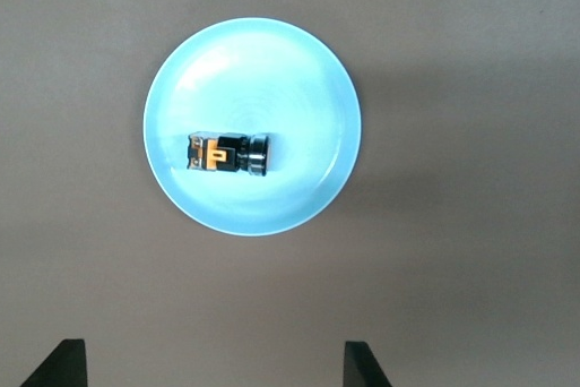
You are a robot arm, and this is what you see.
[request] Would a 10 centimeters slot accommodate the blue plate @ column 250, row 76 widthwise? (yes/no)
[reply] no
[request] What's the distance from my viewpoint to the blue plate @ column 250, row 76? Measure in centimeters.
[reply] 38 centimeters
